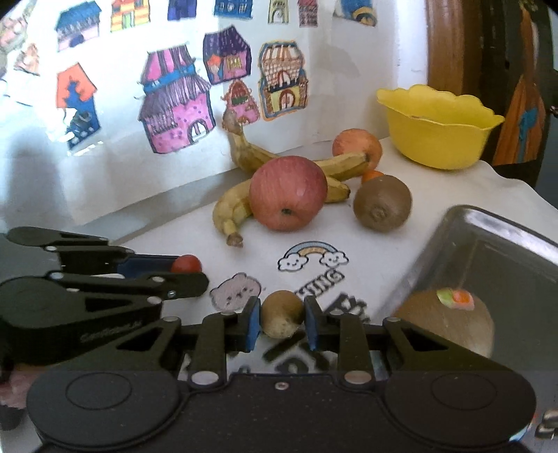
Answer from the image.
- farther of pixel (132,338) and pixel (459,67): pixel (459,67)
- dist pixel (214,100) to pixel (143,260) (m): 0.179
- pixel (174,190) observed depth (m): 0.261
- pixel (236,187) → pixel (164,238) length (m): 0.091
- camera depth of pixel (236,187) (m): 0.258
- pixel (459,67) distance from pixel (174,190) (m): 0.524
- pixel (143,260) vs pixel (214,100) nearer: pixel (143,260)
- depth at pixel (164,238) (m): 0.250
